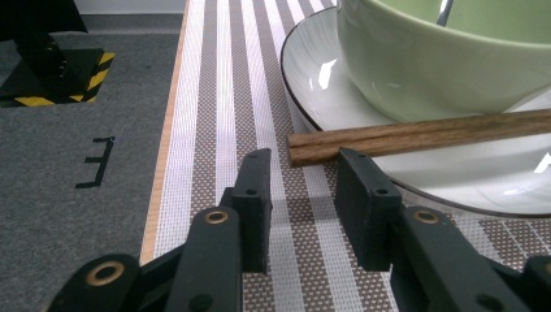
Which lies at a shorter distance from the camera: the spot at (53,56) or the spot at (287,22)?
spot at (287,22)

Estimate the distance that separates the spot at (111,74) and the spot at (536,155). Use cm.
138.6

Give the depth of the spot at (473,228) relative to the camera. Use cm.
13.3

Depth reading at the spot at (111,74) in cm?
119.4

